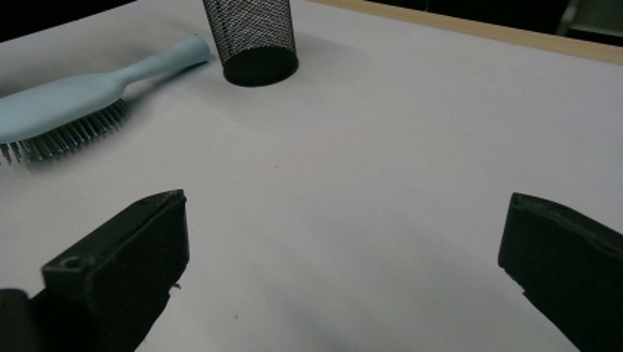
What's the 3D distance pixel [269, 272] to pixel [368, 24]?
Options: 76.1 cm | 35.2 cm
35.2 cm
Give me the range from the camera to pixel [373, 144].
Options: 7.9 cm | 24.5 cm | 14.0 cm
24.5 cm
Distance from camera to pixel [368, 24] minus distance to pixel [269, 272]: what is it?
Options: 22.7 cm | 47.2 cm
22.7 cm
